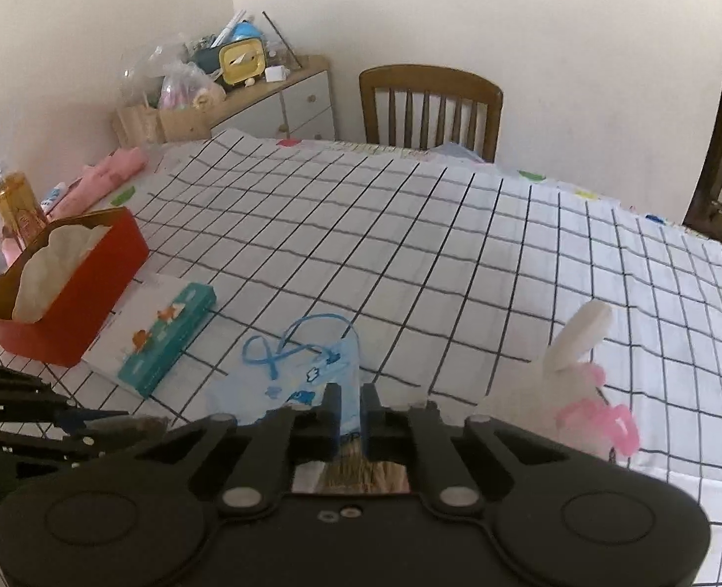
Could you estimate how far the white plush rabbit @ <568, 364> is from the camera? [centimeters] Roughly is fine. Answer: Its depth is about 15 centimeters.
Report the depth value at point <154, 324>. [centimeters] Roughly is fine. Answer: I'd estimate 27 centimeters.
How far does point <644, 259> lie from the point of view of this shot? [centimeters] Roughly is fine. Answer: It's roughly 32 centimeters from the lens.
